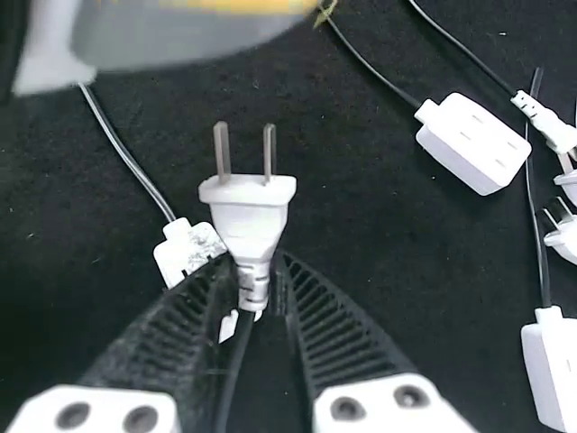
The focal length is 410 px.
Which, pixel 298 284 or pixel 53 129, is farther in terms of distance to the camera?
pixel 53 129

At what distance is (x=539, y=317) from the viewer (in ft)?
0.682

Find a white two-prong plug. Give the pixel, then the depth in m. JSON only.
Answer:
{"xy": [246, 199], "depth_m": 0.116}

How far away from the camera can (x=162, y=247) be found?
17.8 centimetres

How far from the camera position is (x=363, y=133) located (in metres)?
0.216

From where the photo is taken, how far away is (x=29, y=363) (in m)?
0.177

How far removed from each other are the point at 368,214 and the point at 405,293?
1.72 inches

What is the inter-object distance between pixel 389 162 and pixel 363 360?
0.145m

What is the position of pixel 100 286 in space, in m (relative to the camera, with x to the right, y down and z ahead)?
(-0.083, 0.034, 0.186)

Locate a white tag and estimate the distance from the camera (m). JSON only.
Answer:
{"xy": [188, 250], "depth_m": 0.178}

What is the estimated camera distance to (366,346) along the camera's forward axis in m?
0.090

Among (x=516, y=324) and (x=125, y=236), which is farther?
(x=516, y=324)

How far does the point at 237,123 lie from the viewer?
20.7 centimetres

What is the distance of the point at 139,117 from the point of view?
200mm

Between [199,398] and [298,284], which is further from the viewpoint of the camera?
[298,284]

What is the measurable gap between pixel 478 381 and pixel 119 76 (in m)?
0.233

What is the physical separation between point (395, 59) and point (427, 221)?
90mm

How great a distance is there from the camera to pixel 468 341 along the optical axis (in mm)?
207

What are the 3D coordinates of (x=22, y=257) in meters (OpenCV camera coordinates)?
(-0.117, 0.021, 0.183)
